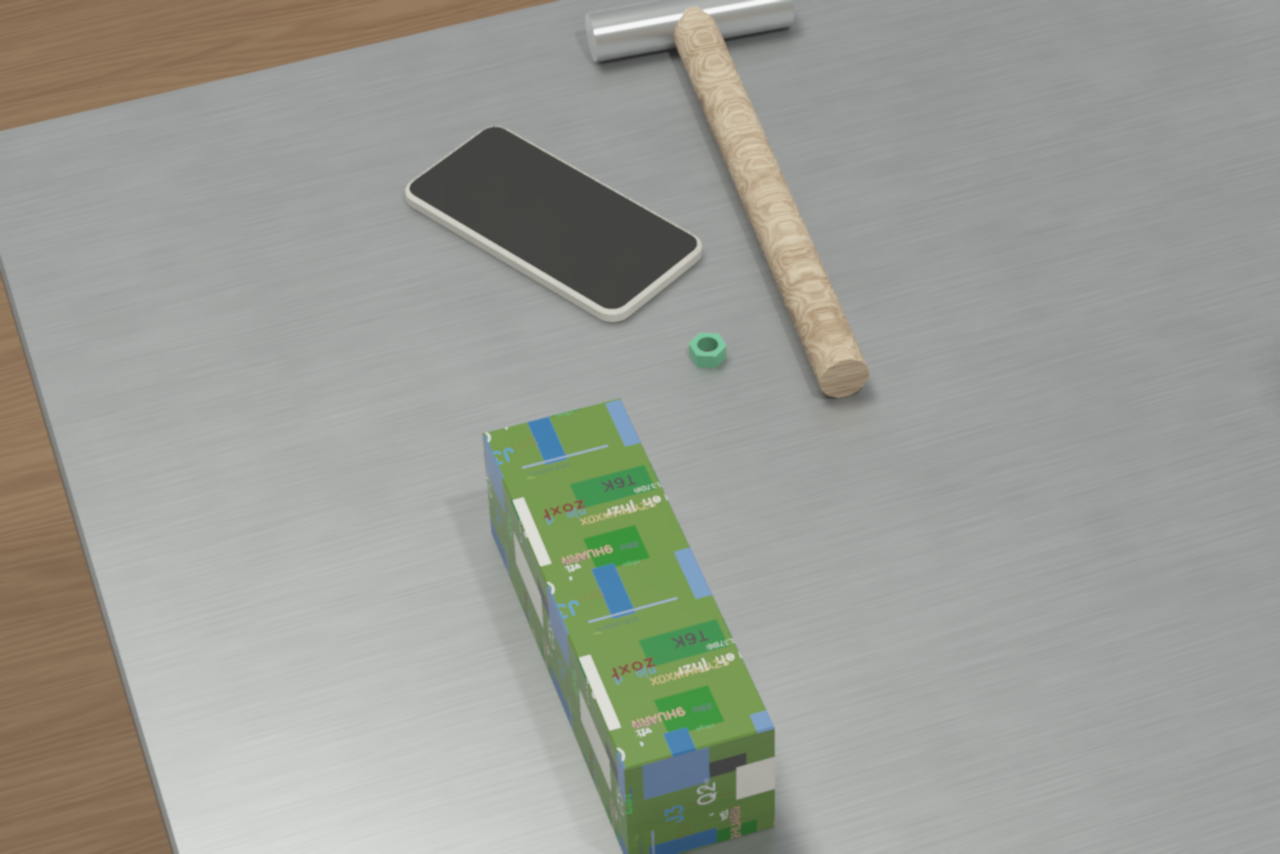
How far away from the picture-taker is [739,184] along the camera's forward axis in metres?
1.605

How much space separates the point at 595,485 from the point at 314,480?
0.553 feet

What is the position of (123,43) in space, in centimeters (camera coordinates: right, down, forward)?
(-50.6, -37.6, 308.1)

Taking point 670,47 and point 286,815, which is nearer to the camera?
point 286,815

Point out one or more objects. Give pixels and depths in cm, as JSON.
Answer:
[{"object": "hammer", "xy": [745, 157], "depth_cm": 160.9}, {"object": "nut", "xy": [706, 344], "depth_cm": 154.3}]

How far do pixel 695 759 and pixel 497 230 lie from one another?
1.316 feet

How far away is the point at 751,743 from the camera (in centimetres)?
129.4

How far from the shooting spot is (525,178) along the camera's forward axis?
1627 mm

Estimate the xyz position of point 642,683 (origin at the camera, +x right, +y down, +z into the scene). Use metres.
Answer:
(0.001, 0.107, 1.310)

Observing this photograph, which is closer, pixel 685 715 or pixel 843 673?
pixel 685 715

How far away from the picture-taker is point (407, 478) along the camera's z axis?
1.490 meters

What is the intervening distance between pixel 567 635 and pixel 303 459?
226mm

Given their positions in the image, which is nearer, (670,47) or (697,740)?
(697,740)

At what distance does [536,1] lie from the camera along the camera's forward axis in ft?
10.201

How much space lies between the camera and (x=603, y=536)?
1.369 meters

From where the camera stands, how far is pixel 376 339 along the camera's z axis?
1.558 meters

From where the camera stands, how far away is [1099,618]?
141.7 centimetres

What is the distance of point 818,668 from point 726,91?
14.75 inches
